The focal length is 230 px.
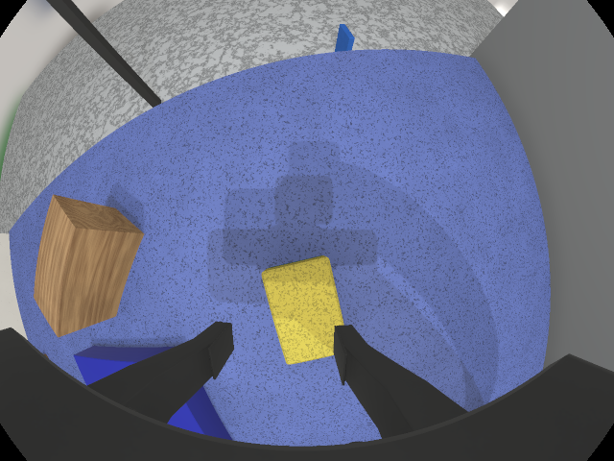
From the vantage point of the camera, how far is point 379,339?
202mm

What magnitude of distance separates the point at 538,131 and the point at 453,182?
0.203m

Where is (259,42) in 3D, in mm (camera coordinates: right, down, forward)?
(-340, -1344, 1199)

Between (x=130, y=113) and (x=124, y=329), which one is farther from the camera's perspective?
(x=130, y=113)

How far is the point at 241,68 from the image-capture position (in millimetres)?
1180

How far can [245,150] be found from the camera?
0.210 metres

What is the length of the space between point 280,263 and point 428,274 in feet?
0.493

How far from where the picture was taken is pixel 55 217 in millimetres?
105

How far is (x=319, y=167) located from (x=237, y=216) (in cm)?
9.1

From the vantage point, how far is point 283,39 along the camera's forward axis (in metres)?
1.204

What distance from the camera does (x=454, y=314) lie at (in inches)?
8.08

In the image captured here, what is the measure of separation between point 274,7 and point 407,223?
2.181 meters

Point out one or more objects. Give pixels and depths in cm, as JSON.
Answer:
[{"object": "sponge", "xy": [303, 307], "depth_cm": 17.2}, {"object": "block", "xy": [82, 263], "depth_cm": 12.3}]

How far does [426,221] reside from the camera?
21.0 cm

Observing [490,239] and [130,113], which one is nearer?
[490,239]

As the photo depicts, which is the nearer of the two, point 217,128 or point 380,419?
point 380,419

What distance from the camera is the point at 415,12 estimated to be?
1.283 m

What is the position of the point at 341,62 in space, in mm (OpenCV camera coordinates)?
(41, -203, 220)
